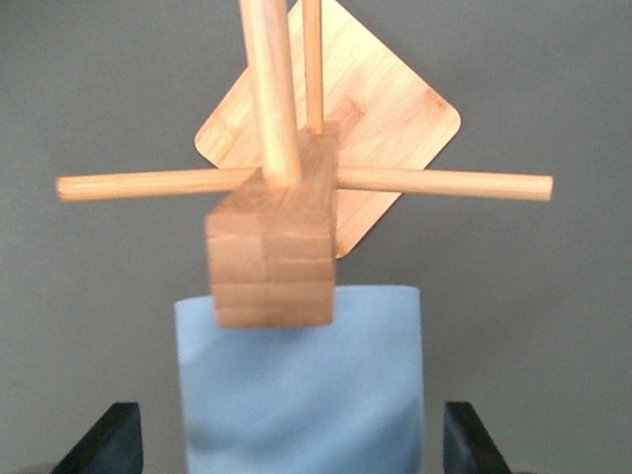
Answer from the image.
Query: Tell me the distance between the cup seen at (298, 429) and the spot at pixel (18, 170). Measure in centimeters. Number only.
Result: 42.0
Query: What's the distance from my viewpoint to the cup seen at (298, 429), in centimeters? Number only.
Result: 13.4
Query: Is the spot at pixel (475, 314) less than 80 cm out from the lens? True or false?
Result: True.
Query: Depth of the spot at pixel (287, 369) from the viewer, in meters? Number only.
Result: 0.132
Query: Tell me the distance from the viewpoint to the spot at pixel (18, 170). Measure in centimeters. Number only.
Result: 44.9
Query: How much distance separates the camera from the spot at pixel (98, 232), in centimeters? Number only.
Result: 46.2
